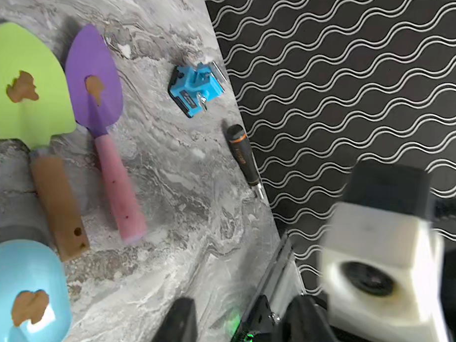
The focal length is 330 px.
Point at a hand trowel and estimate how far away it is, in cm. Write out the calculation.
Pixel: (19, 74)
Edges: (4, 23), (69, 259)
Span in pixels = sqrt((69 - 4)^2 + (259 - 23)^2) = 245 px
Actual span ≈ 19.3 cm
Distance = focal length * actual span / span in pixels = 330 * 19.3 / 245 = 26.0 cm
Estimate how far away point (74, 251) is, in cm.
25.9
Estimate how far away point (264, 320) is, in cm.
54.9
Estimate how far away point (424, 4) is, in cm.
57.9
